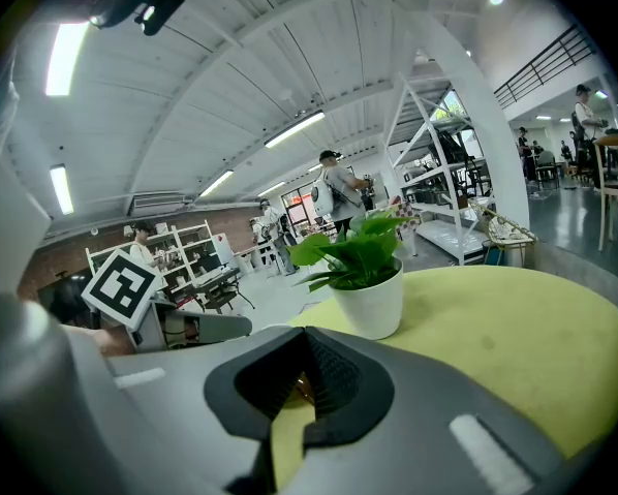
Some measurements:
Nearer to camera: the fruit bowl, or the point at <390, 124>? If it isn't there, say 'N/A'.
N/A

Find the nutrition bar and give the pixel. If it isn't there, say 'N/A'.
N/A

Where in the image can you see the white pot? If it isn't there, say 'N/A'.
<370, 300>

